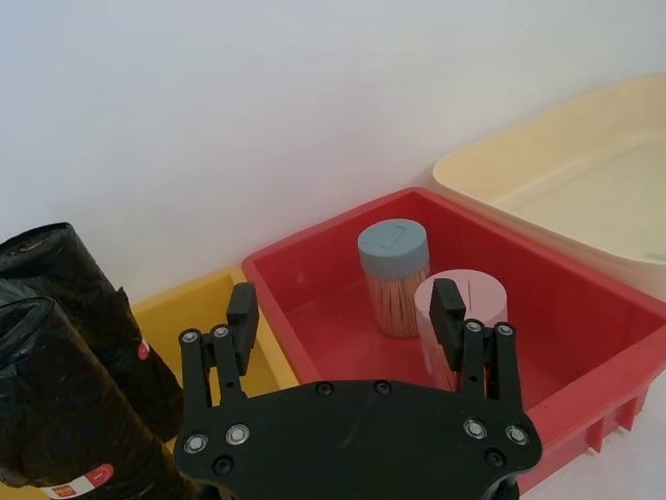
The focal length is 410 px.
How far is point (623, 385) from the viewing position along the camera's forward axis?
0.187 metres

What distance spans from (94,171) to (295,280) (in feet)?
0.593

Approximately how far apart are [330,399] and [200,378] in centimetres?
5.1

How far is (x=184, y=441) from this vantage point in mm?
102

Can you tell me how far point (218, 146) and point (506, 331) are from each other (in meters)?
0.256

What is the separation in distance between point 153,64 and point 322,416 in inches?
10.69

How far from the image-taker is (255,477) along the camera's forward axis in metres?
0.093

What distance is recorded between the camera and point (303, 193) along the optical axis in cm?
37.0

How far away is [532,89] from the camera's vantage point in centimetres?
45.3

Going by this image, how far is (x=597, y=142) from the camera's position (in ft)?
1.670

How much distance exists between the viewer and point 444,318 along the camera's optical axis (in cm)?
16.0

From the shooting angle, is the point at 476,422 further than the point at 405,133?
No

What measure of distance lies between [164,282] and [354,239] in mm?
170

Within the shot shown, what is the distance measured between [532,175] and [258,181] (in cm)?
32.6

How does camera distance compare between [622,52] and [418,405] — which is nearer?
[418,405]

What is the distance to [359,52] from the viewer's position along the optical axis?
13.66 inches

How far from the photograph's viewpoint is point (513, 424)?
0.105 m

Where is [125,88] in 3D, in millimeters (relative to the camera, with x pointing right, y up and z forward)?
(-141, 111, 277)

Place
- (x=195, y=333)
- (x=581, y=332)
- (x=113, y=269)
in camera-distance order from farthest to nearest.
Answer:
(x=113, y=269)
(x=581, y=332)
(x=195, y=333)

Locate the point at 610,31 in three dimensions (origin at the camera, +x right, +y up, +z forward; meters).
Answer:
(0.326, 0.258, 0.476)

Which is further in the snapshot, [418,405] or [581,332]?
[581,332]

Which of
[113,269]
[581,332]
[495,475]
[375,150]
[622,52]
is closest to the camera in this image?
[495,475]

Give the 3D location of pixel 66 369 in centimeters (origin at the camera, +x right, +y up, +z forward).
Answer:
(-10.6, -4.7, 16.1)
